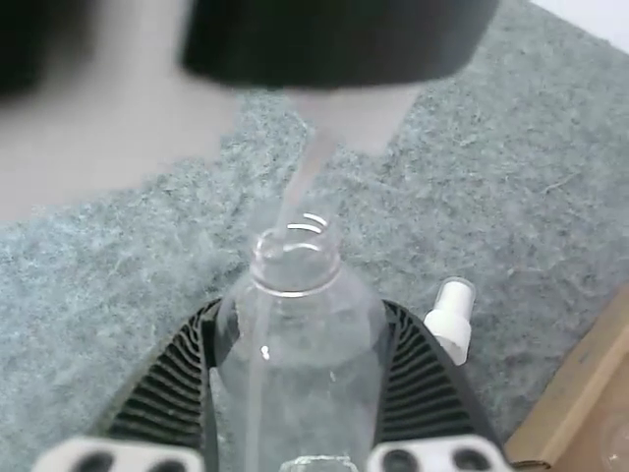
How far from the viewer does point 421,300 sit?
258 mm

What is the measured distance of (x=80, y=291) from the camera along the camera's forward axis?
0.250 metres

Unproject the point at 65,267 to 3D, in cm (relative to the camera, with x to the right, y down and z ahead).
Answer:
(-14.1, 1.9, 25.8)

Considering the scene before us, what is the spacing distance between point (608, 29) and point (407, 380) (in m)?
0.434

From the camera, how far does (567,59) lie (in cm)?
37.2

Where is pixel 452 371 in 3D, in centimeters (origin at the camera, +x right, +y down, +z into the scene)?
(3.1, 3.0, 9.7)

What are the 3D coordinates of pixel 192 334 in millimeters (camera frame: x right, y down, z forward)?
(-29, 25, 110)

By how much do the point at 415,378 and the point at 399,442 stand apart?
0.058 feet

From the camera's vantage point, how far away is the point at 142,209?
0.284m

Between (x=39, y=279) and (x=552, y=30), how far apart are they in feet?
1.449

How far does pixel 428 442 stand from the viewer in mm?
78

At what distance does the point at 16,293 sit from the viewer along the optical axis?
0.816ft

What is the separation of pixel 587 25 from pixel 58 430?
1.628ft

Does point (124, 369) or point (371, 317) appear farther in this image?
point (124, 369)

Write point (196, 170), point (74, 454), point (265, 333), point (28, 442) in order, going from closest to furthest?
point (74, 454)
point (265, 333)
point (28, 442)
point (196, 170)

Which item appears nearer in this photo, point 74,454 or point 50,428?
point 74,454

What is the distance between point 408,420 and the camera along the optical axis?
0.282ft

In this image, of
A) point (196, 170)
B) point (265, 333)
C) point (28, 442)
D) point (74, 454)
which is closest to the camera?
point (74, 454)

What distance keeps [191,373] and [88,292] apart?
0.179 metres

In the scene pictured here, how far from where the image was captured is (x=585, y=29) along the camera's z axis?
398 mm

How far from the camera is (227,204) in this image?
0.960ft

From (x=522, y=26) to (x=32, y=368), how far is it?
0.446m

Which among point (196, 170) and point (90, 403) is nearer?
point (90, 403)
